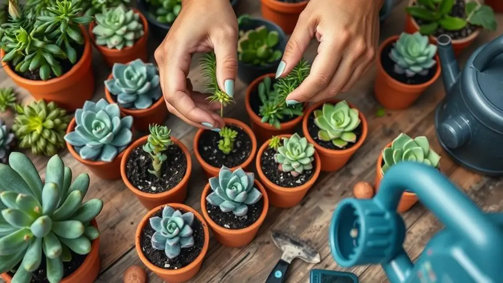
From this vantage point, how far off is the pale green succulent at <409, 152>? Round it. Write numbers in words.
Eighty-six centimetres
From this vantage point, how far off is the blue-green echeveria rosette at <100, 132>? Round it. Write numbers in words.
Eighty-seven centimetres
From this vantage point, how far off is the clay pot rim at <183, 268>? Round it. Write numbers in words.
Eighty-three centimetres
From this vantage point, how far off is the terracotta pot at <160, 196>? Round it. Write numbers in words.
Eighty-six centimetres
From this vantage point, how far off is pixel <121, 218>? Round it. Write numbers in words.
Ninety-one centimetres
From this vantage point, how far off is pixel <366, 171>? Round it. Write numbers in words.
Ninety-five centimetres
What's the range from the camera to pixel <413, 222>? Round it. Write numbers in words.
Ninety-one centimetres
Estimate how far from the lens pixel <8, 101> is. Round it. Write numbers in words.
Ninety-eight centimetres
